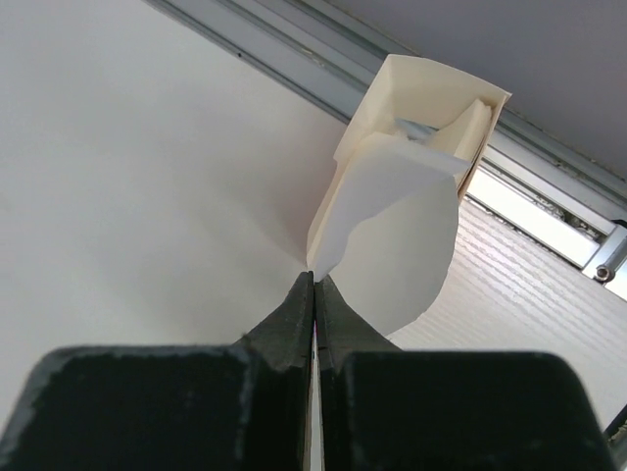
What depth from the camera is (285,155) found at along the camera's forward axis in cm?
30.2

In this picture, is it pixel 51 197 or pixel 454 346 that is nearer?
pixel 454 346

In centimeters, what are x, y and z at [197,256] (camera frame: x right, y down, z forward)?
(-10.0, 1.5, 31.8)

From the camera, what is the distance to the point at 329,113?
0.990 feet

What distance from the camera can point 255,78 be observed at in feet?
0.997

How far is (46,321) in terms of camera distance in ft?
1.134

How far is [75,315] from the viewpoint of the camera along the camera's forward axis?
13.38 inches

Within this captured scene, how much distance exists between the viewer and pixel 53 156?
340 millimetres

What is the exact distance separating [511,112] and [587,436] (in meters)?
0.310

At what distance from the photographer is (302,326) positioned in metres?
0.092

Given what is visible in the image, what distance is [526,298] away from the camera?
27.6cm

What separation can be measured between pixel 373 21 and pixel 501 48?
4.19 inches

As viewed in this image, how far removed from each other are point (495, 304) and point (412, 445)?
0.925ft

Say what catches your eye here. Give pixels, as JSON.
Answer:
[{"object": "coffee filter", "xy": [392, 245]}]

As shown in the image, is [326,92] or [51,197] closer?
[326,92]

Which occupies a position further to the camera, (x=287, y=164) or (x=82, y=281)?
(x=82, y=281)

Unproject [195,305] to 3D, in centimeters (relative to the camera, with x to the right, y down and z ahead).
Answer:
(-10.2, 5.6, 31.9)

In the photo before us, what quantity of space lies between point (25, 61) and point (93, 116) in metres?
0.087
